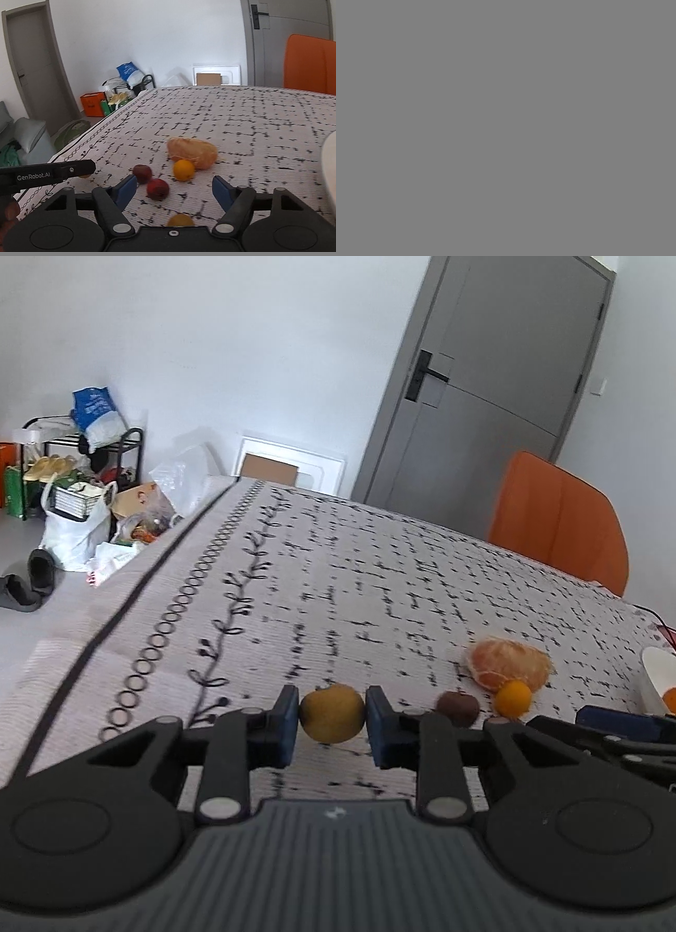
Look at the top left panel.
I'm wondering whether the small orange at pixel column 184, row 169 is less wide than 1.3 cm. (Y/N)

N.

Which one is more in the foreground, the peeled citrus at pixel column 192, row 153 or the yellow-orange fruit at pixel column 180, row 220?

The yellow-orange fruit is nearer.

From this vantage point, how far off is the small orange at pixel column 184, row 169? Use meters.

I'd say 0.195 m.

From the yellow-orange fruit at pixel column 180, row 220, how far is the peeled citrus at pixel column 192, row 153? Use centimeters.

Somewhere around 8.7 cm.

